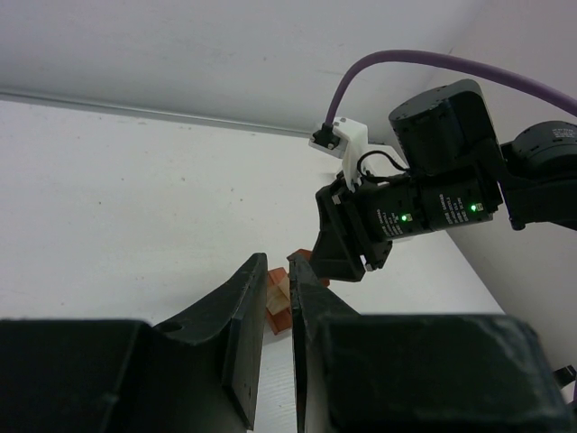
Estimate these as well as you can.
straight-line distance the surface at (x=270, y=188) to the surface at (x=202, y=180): 0.131 m
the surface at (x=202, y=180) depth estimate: 0.614 m
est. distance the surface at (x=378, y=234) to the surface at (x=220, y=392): 0.286 m
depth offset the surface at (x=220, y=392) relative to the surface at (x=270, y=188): -0.617 m
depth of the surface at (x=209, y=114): 0.800 m
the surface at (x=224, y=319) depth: 0.079 m
